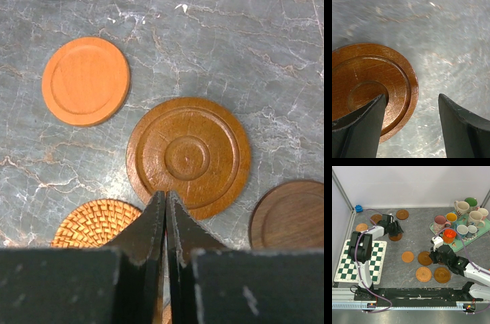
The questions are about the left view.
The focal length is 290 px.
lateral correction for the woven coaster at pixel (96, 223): 0.06 meters to the left
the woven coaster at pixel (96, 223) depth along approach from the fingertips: 0.05 meters
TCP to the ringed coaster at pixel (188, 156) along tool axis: 0.09 meters
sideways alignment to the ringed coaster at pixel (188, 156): 0.02 meters to the right
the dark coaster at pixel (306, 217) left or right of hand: right
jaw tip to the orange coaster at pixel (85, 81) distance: 0.18 meters
